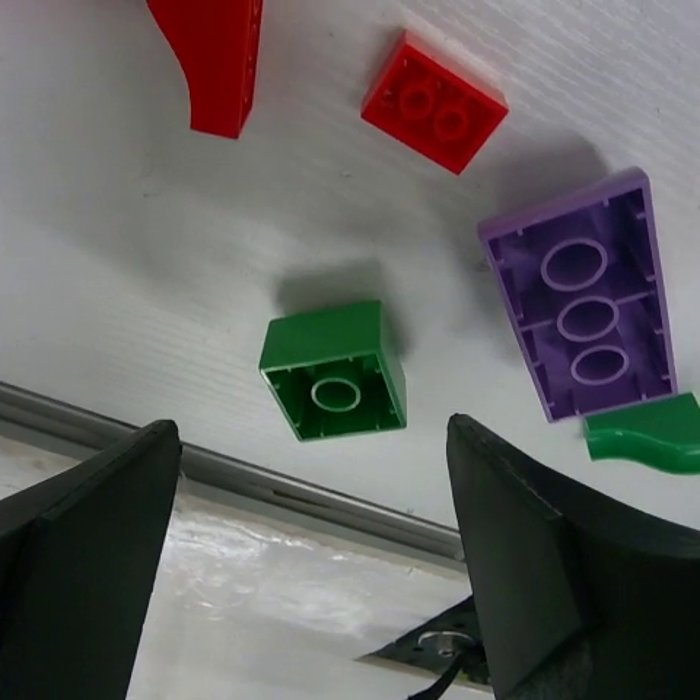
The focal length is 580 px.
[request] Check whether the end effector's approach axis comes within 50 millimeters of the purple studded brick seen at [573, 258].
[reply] nope
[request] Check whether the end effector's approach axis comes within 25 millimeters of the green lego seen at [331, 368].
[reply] yep
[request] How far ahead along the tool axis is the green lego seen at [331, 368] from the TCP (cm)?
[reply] Looks like 1.2 centimeters.
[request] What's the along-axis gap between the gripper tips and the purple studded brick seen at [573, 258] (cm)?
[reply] 1.2 centimeters.
